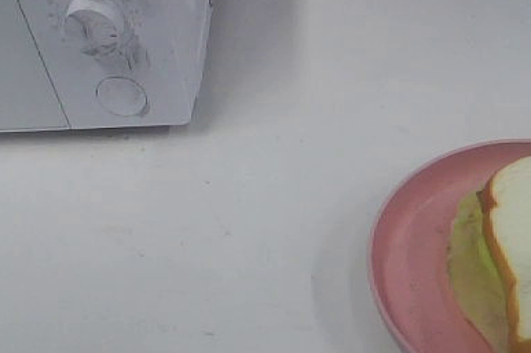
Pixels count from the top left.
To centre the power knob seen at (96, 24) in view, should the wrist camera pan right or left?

left

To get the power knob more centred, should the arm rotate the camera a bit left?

yes

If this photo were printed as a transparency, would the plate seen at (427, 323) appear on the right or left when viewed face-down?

left

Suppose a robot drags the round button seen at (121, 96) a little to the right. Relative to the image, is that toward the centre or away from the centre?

toward the centre

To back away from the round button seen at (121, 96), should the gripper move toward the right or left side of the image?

right

